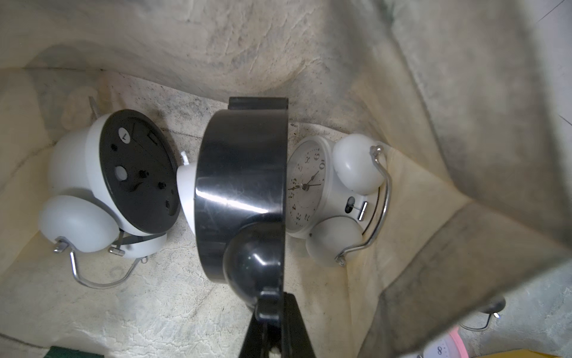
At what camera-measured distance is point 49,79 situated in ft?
0.540

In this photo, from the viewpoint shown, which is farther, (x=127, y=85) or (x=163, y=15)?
(x=127, y=85)

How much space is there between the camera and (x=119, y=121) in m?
0.177

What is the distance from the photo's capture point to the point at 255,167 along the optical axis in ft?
0.262

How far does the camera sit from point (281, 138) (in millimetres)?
83

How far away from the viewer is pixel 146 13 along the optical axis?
9.0 centimetres

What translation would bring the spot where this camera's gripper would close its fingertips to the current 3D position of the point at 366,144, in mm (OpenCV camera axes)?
(70, -83, 63)

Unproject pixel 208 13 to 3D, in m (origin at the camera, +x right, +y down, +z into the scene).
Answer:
(-0.031, -0.072, 0.088)

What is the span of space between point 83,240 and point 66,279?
0.053m

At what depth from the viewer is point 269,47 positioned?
0.114 meters

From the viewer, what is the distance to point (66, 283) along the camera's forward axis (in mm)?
172

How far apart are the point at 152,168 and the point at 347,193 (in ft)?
0.655

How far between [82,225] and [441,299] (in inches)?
8.60

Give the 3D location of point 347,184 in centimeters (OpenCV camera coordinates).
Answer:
(5.6, -0.2, 16.1)

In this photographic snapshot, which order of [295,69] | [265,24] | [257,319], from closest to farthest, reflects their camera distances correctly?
[257,319] < [265,24] < [295,69]

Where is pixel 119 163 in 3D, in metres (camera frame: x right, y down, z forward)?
(-0.136, -0.020, 0.173)

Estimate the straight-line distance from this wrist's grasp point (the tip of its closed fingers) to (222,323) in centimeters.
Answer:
13.4

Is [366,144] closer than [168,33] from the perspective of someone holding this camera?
No

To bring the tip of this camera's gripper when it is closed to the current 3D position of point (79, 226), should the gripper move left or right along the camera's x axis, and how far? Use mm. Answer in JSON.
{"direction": "left", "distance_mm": 150}

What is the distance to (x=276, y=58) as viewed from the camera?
0.125m

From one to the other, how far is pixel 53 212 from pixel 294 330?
0.624 feet

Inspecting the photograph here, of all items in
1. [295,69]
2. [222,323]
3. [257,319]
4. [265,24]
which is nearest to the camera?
[257,319]

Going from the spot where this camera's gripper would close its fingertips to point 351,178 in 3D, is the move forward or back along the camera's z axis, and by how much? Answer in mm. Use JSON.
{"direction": "forward", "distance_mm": 61}

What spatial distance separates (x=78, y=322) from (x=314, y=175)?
241mm

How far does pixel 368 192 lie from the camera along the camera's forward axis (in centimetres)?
16.2

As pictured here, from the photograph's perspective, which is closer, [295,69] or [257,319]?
[257,319]

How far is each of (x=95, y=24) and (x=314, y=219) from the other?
0.183 meters
